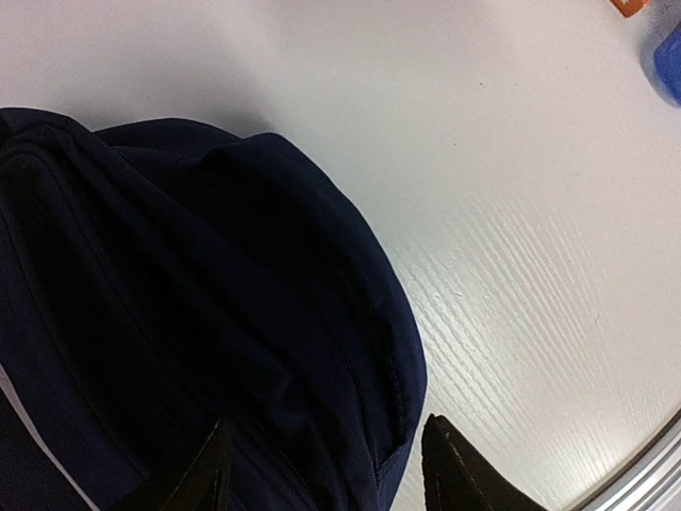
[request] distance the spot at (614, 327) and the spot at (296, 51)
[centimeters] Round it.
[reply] 26 cm.
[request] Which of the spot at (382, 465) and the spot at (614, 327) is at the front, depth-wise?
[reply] The spot at (382, 465).
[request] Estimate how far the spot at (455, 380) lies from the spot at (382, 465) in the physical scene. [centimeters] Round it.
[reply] 7 cm.
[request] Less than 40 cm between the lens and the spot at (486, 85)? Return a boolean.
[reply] True
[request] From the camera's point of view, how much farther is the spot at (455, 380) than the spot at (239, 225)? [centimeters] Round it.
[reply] 4 cm.
